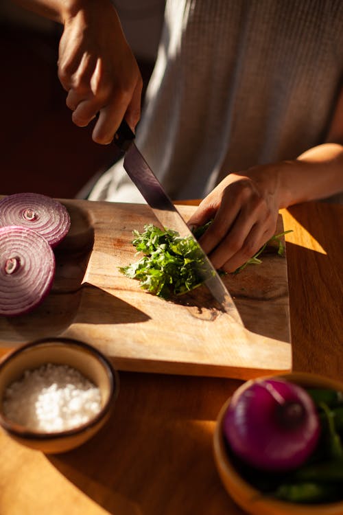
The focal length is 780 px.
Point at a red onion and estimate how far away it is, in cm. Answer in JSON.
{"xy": [271, 425], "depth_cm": 55.8}
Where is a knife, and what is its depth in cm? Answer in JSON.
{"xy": [169, 212], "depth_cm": 75.9}
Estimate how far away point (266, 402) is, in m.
0.567
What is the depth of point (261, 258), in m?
0.788
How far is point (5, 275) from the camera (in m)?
0.733
